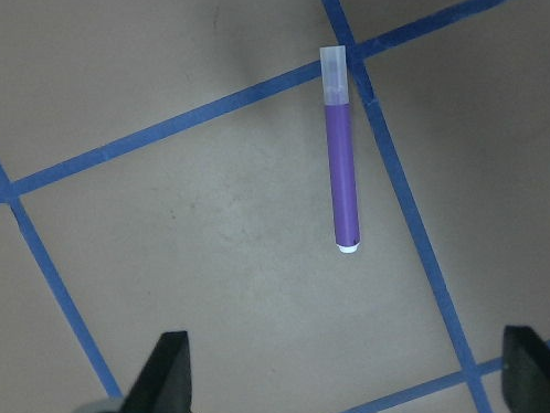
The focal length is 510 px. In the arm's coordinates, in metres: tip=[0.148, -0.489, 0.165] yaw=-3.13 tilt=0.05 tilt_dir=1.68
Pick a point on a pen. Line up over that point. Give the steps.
Pen: pixel (338, 126)
Spot straight below the gripper: (322, 200)
Error right in the image ~ 0.011 m
Error up in the image ~ 0.050 m
Image right, in the arm's axes = (cos(yaw), sin(yaw)) = (cos(-3.13), sin(-3.13)) = (-1.000, -0.012)
Image up, in the arm's axes = (-sin(yaw), cos(yaw)) = (0.012, -1.000)
Move = error right * image right + error up * image up = 0.011 * (-1.000, -0.012) + 0.050 * (0.012, -1.000) = (-0.010, -0.050) m
Goal = tip + move = (0.148, -0.489) + (-0.010, -0.050) = (0.138, -0.539) m
Distance to move = sqrt((-0.010)**2 + (-0.050)**2) = 0.051 m
Already lined up (within 0.02 m)? 0.051 >= 0.02, so no
